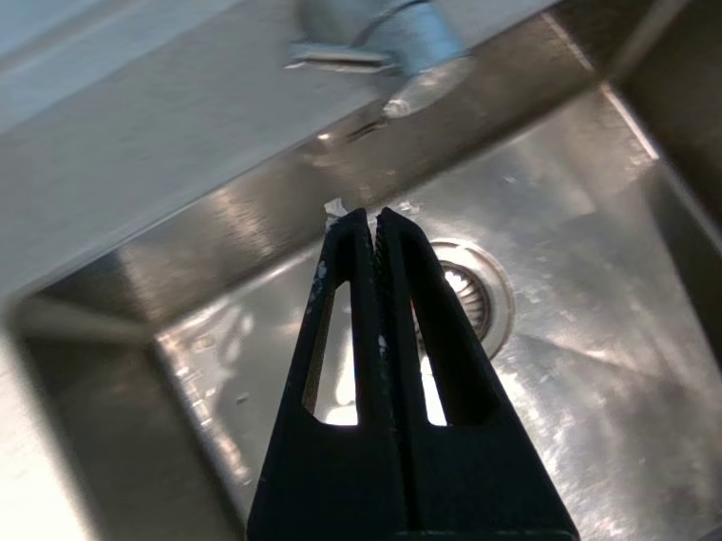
### Tell me the distance from the camera to the spot at pixel column 501, row 115. No need to be exact.
About 55 centimetres

### If I drew a straight line from the spot at pixel column 180, row 489 to the spot at pixel column 264, row 15, how long would it be? No need to be exact.
About 34 centimetres

### depth from camera for the spot at pixel column 20, row 300
No need to be exact.
About 35 centimetres

### Check which of the spot at pixel column 540, row 314 and the spot at pixel column 180, row 489 is farther from the camera.
The spot at pixel column 540, row 314

